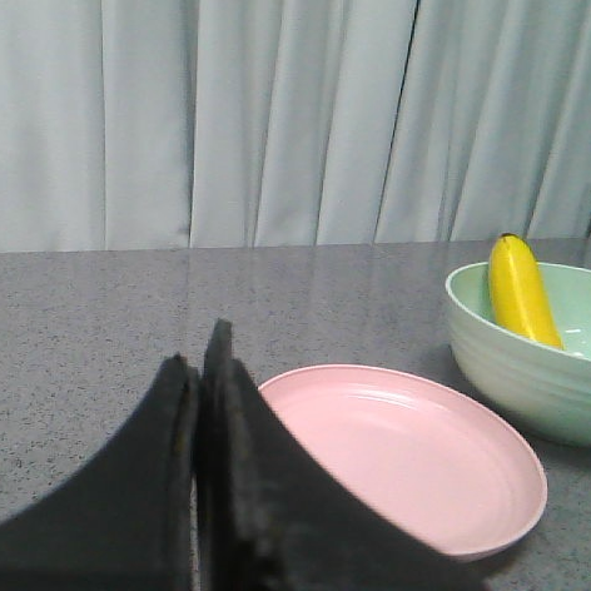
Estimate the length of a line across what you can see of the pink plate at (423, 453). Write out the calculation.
Real span ≈ 19.6 cm
Edges: (296, 369), (531, 526)
Apparent span = sqrt((531 - 296)^2 + (526 - 369)^2) = 283 px
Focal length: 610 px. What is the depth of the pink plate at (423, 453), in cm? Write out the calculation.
Depth = focal length * real span / apparent span = 610 * 19.6 / 283 = 42.2 cm
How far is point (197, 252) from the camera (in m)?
0.852
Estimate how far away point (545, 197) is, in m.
0.960
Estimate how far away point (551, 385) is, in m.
0.412
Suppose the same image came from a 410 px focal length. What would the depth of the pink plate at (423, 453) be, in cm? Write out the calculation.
Depth = focal length * real span / apparent span = 410 * 19.6 / 283 = 28.4 cm
